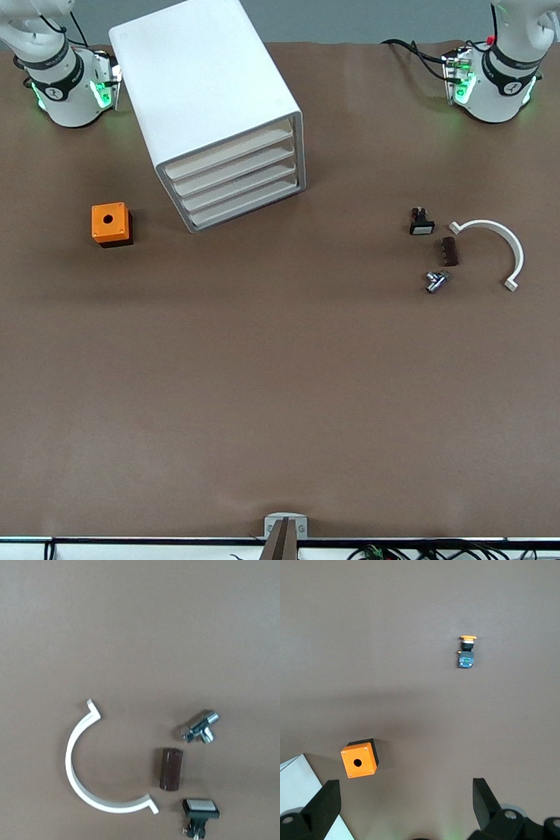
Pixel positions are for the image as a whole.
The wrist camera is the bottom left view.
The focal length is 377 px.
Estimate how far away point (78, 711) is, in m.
0.56
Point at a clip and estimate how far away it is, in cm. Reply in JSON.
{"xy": [71, 759], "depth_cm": 56.9}
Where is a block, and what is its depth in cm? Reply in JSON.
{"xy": [171, 767], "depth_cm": 55.7}
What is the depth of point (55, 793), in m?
0.58
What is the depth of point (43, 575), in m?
0.51
